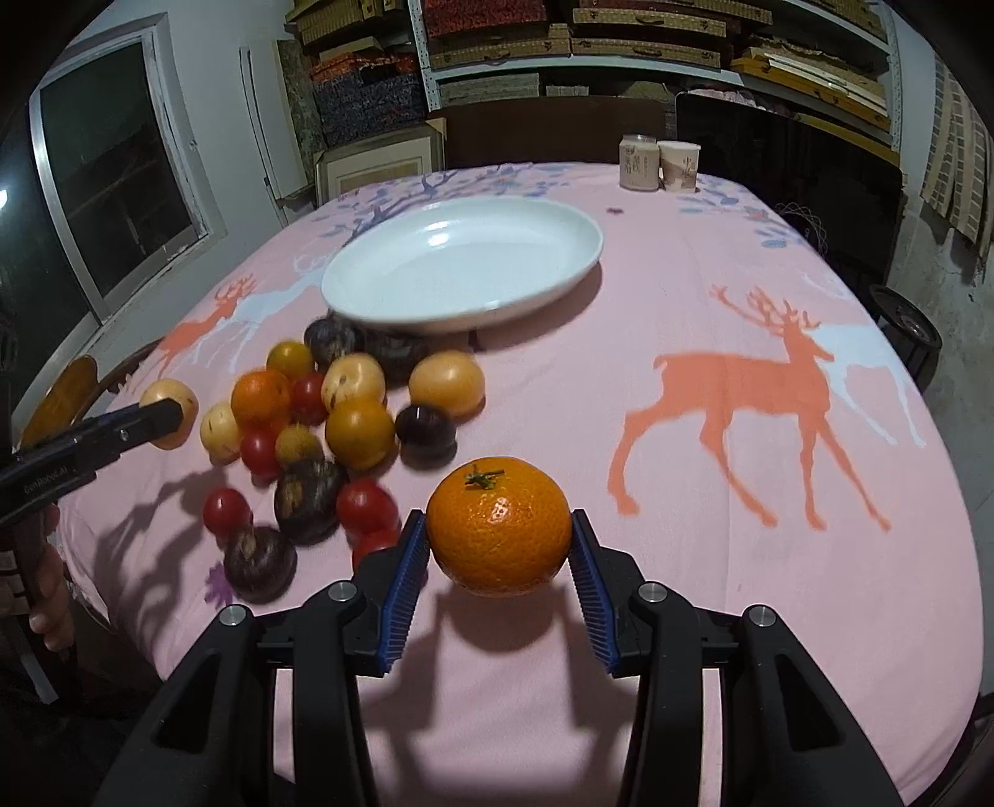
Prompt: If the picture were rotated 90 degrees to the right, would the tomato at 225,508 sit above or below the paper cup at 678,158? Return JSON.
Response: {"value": "above"}

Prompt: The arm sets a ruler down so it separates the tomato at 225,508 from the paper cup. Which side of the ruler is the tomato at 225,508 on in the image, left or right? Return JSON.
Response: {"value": "left"}

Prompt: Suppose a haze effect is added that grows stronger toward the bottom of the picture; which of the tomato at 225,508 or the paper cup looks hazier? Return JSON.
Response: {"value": "the tomato"}

